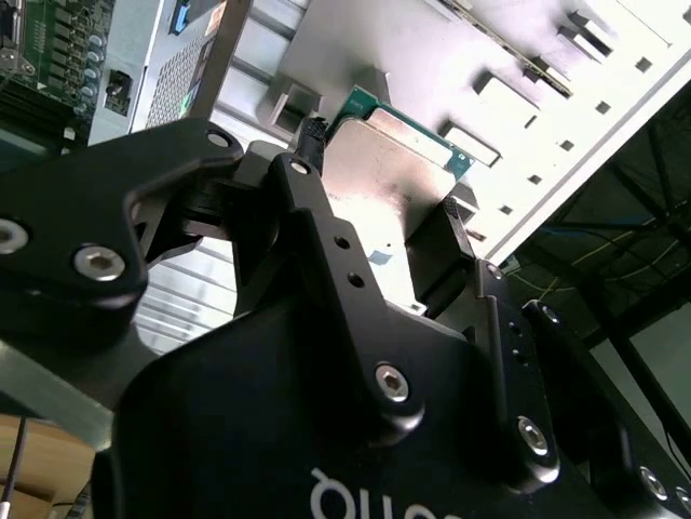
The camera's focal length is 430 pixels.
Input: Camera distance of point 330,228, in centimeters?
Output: approximately 9.3cm
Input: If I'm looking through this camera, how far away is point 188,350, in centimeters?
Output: approximately 6.5cm
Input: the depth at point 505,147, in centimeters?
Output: approximately 37.7cm
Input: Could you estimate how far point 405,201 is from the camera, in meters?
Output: approximately 0.150m
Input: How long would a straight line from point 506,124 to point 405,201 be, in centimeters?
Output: approximately 26.1cm
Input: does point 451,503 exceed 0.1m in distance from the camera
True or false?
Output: false
